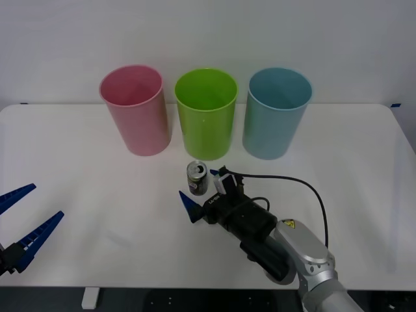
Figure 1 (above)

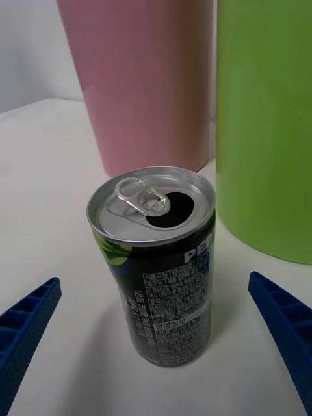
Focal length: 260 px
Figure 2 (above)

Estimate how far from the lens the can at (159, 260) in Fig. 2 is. 3.5 in
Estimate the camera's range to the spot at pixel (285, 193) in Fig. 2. 6.6 in
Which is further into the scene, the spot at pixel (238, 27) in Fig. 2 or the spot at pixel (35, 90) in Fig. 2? The spot at pixel (35, 90) in Fig. 2
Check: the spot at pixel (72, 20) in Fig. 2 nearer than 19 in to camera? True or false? True
